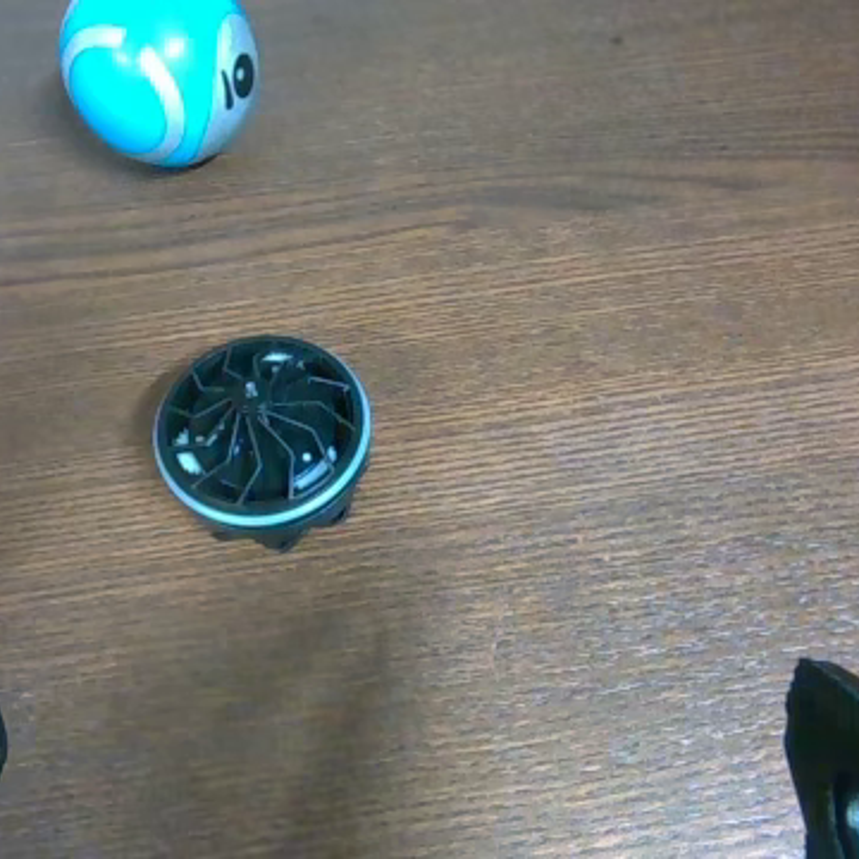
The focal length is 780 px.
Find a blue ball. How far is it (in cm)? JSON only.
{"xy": [158, 56], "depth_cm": 21.9}
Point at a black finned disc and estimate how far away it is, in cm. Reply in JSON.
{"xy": [261, 442], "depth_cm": 18.4}
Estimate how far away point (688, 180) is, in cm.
25.7
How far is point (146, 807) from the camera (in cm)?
16.6
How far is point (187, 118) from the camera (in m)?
0.231
